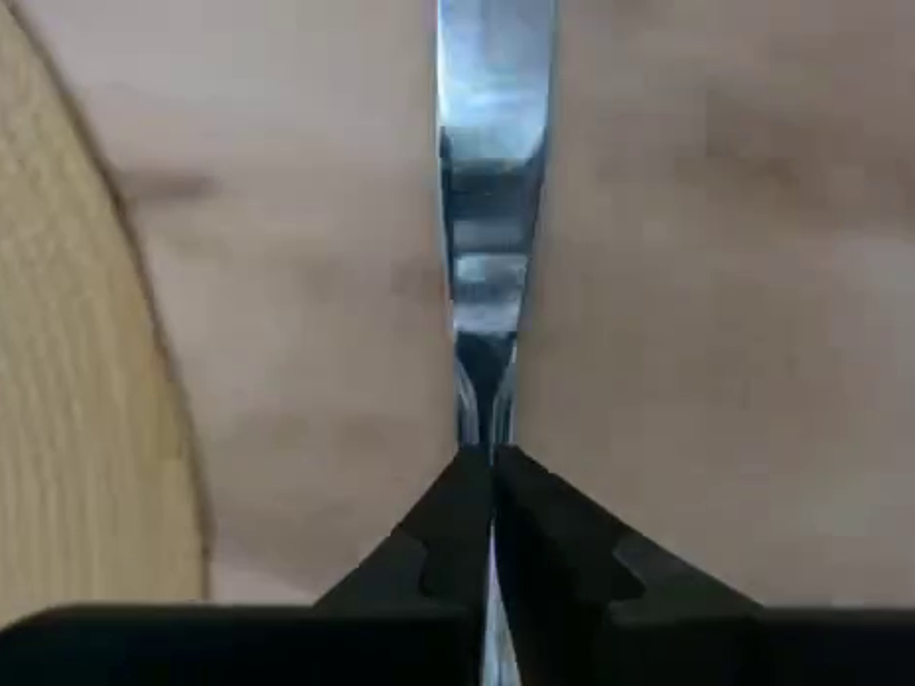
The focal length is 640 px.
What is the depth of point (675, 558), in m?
0.066
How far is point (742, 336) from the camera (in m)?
0.111
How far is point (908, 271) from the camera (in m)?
0.105
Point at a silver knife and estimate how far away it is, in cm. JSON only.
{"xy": [493, 42], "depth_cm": 10.5}
